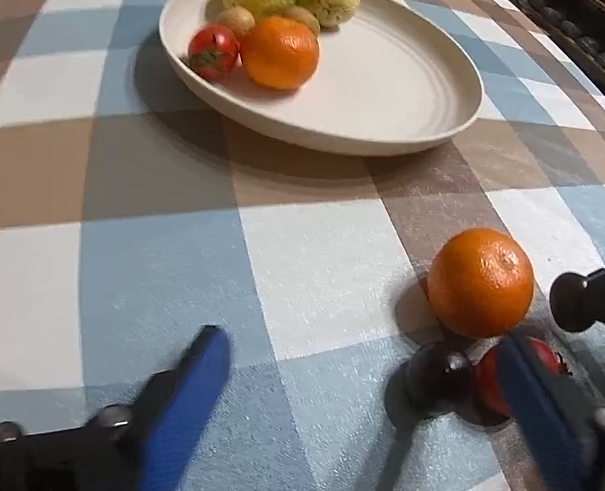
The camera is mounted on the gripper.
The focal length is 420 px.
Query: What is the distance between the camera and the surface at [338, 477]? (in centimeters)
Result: 11.8 centimeters
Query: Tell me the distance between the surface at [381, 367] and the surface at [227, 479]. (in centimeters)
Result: 6.6 centimeters
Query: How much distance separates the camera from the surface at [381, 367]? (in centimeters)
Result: 14.3 centimeters
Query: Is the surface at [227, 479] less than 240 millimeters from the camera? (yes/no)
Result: yes
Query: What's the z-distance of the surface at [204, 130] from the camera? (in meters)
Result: 0.192 meters
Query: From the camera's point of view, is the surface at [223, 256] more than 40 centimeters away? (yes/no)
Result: no
